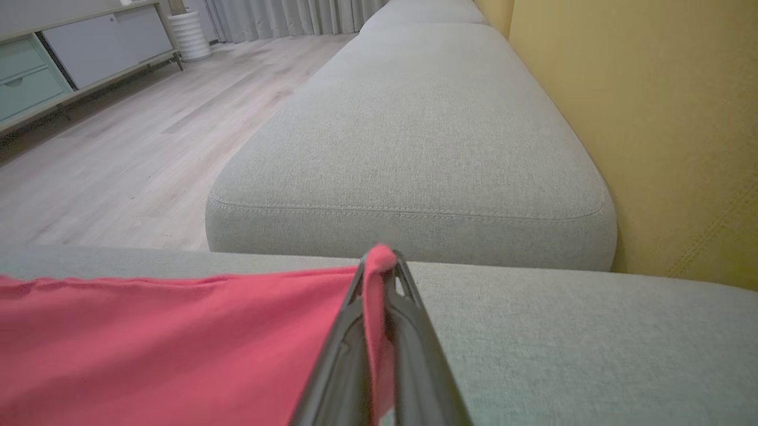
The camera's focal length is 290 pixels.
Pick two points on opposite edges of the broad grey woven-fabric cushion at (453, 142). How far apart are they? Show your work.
Physical span ≈ 49.4 cm
Endpoints: (256, 133), (584, 149)
Apparent span = √((584 − 256)² + (149 − 133)²) = 328 px
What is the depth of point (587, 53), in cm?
48.0
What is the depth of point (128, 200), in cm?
102.8
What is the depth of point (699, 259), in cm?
28.3
